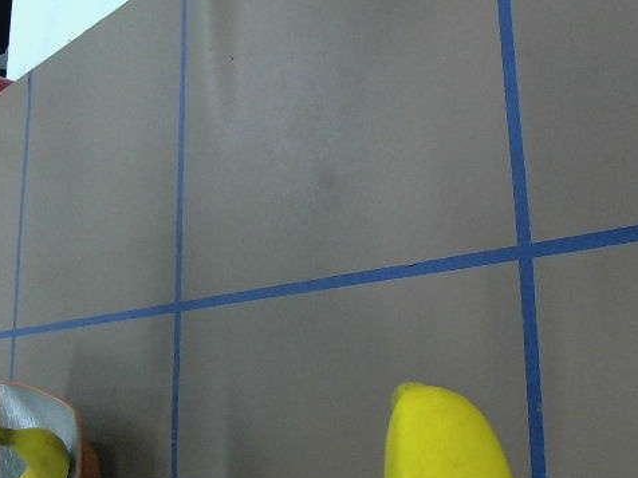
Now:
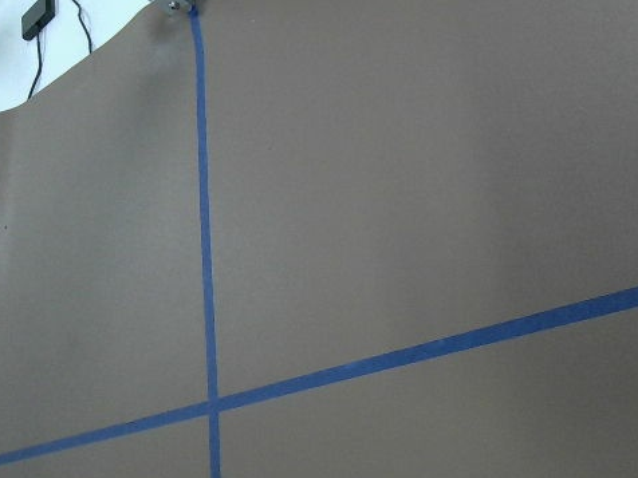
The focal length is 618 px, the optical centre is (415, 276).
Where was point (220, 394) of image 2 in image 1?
[532, 240]
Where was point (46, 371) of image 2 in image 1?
[298, 209]
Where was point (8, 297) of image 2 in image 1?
[244, 132]
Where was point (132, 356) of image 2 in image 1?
[411, 195]
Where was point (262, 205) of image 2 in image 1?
[594, 25]
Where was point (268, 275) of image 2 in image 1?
[605, 106]
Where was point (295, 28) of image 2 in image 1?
out of view
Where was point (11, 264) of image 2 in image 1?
[244, 97]
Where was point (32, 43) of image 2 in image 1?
out of view
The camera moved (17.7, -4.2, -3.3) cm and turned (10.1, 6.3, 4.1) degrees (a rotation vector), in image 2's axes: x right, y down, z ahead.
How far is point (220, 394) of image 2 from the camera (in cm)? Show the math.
Match in image 1: (532, 240)
Lens distortion: small
Without the rotation = (532, 240) rotated by (-10.1, -6.3, -4.1) degrees = (464, 343)
Parallax in x = 464 − 220 = 244 px
Pixels from centre = 464 − 415 = 49 px
Depth = (focal length × move right − pixels from centre × move ahead) ÷ parallax = (618 × 17.7 − 49 × (-3.3)) ÷ 244 = (10938.6 − (-161.7)) ÷ 244 = 11100.3 ÷ 244 = 45.5 cm
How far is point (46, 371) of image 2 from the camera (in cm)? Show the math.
Match in image 1: (298, 209)
Lens distortion: small
Without the rotation = (298, 209) rotated by (-10.1, -6.3, -4.1) degrees = (225, 329)
Parallax in x = 225 − 46 = 179 px
Pixels from centre = 225 − 415 = -190 px
Depth = (focal length × move right − pixels from centre × move ahead) ÷ parallax = (618 × 17.7 − (-190) × (-3.3)) ÷ 179 = (10938.6 − 627) ÷ 179 = 10311.6 ÷ 179 = 57.6 cm
